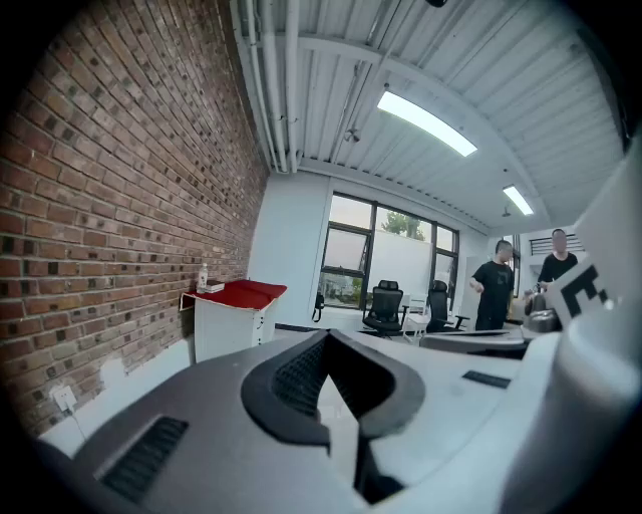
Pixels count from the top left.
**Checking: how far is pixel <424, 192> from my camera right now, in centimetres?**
It's roughly 265.5 cm from the lens.

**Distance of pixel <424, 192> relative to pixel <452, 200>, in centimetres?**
Approximately 71.7 cm.

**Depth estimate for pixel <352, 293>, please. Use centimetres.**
Approximately 276.8 cm.

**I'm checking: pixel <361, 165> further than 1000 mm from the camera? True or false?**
True

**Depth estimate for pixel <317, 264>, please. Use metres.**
I'd estimate 2.396 m.

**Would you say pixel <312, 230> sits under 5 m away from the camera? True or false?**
True

